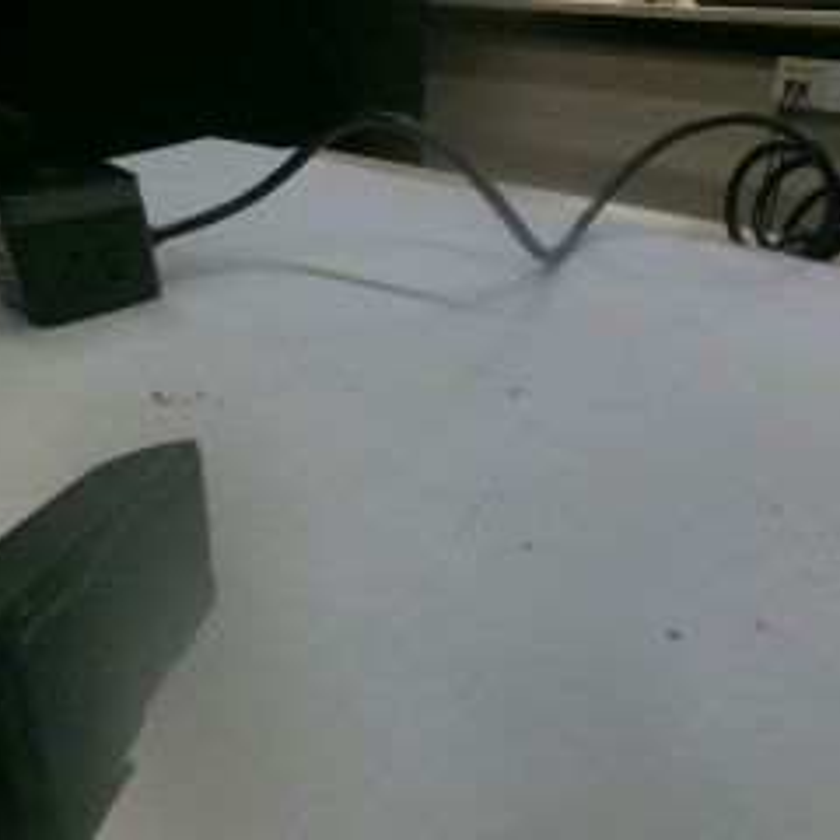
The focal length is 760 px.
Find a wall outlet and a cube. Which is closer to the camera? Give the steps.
Wall outlet: at (827, 85), depth ≈ 127.2 cm
Cube: at (68, 243), depth ≈ 31.8 cm
Depths: 31.8 < 127.2
Closer: cube
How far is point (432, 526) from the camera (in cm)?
21.7
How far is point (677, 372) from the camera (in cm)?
29.8
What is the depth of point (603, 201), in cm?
43.6
